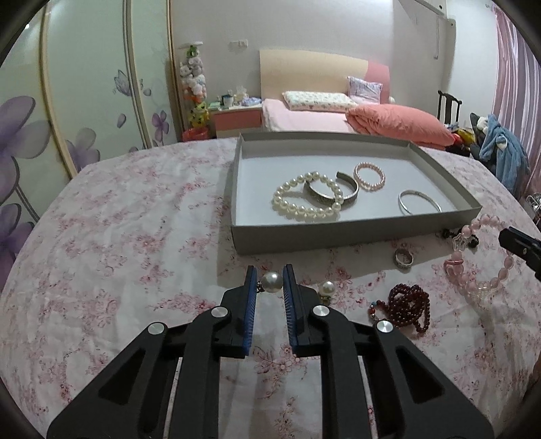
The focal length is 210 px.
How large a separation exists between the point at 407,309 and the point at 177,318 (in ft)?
0.567

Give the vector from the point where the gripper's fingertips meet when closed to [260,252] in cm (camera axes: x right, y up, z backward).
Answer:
(-0.8, 0.7, -4.3)

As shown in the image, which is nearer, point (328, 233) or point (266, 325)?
point (266, 325)

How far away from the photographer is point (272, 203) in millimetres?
225

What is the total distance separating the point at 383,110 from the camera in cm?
103.7

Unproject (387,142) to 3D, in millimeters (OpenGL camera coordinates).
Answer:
(216, 142, -321)

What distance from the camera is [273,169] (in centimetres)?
27.9

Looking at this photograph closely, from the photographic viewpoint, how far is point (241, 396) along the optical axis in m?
0.092

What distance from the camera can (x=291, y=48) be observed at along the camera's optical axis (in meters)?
1.558

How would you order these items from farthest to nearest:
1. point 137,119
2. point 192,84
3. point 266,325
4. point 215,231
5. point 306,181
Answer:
point 192,84
point 137,119
point 306,181
point 215,231
point 266,325

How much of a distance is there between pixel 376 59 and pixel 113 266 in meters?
2.712

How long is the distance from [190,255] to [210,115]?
6.476ft

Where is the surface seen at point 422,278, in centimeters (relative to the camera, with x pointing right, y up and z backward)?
(14.0, -5.4, -14.8)

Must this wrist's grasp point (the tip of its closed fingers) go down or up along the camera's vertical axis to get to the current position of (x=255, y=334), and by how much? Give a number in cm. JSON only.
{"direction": "down", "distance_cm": 4.3}

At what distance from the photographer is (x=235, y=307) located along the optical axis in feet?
0.255

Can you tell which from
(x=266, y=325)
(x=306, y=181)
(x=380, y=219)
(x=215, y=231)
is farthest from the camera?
(x=306, y=181)

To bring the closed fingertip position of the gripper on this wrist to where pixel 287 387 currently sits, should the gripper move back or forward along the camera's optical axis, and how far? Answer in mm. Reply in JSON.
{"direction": "back", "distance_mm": 34}

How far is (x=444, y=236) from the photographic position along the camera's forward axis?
178 mm

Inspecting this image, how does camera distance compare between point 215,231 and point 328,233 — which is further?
point 215,231

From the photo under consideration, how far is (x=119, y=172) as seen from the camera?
1.001 feet

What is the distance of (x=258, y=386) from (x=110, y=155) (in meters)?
1.256

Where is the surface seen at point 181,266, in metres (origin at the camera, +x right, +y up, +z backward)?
(-0.077, -0.041, -0.165)

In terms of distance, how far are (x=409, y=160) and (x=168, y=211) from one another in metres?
0.407

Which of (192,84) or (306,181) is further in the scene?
(192,84)

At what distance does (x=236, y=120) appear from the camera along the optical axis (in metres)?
1.741

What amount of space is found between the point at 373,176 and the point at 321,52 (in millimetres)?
2147

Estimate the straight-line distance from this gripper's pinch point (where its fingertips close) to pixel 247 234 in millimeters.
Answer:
39
